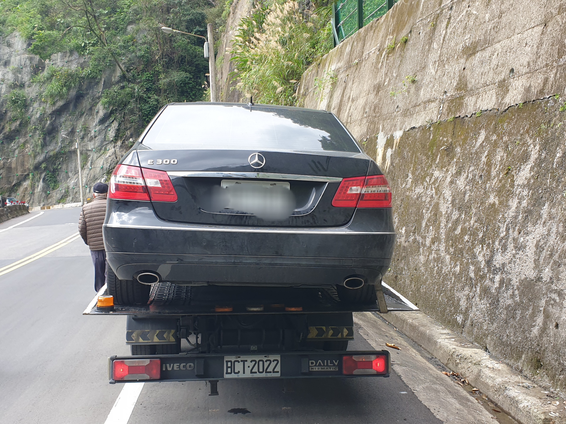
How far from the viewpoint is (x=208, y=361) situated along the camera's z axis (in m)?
3.42

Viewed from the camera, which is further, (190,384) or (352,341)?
(352,341)

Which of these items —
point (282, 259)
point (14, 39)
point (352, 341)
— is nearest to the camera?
point (282, 259)

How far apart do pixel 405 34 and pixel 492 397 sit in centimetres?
638

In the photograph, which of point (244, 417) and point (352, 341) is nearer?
point (244, 417)

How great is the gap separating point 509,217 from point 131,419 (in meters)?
3.50

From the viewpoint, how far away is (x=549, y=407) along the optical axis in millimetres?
3568

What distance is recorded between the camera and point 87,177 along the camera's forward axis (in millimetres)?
53860

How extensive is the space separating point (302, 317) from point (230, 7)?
123 feet

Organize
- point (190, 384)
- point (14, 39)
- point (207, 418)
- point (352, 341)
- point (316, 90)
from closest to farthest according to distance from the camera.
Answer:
point (207, 418)
point (190, 384)
point (352, 341)
point (316, 90)
point (14, 39)

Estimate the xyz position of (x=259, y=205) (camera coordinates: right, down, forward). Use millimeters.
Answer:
(-134, -40, 3163)

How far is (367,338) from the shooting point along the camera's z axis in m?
5.52

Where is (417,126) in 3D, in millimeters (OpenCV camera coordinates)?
(1817, -1157, 7389)

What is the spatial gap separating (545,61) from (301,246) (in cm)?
327

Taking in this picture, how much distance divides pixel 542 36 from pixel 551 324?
270cm

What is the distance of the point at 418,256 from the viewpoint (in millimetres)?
6535

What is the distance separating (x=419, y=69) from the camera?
7843 millimetres

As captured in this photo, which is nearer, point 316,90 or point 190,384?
point 190,384

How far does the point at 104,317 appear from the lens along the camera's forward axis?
22.9ft

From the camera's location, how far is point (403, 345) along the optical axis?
5.48 m

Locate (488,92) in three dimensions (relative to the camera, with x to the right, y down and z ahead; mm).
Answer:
(2159, -1254, 5758)

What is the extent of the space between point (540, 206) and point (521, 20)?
217 cm

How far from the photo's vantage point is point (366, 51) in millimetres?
10801
